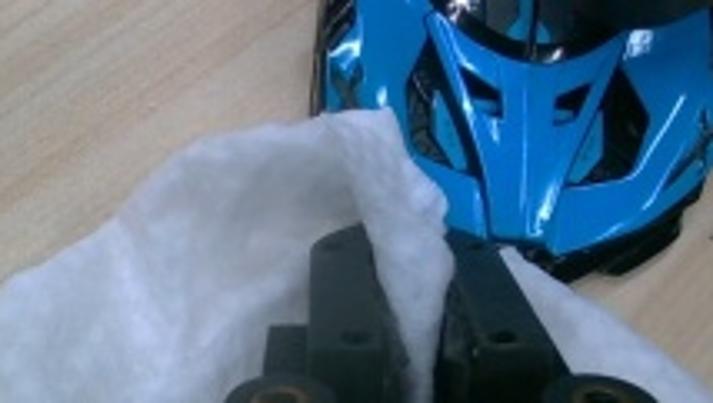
Query: 22 cm — is the surface at column 688, row 278 closer than that to the camera?
Result: Yes.
Query: From the camera, how far is the white wipe located at column 121, row 344? Measure in centimeters. Digits only.
Result: 8.9
Query: Which object has the greater depth, the surface at column 501, row 238 or the surface at column 541, row 364?
Result: surface at column 501, row 238
Query: how far apart the white wipe located at column 121, row 344 and the surface at column 78, row 48
Measure in centimeters. Digits only.
Result: 6.5
Query: how far away is the surface at column 181, row 28 from the camera in this shot
Measure in centimeters. Digits only.
Result: 13.5
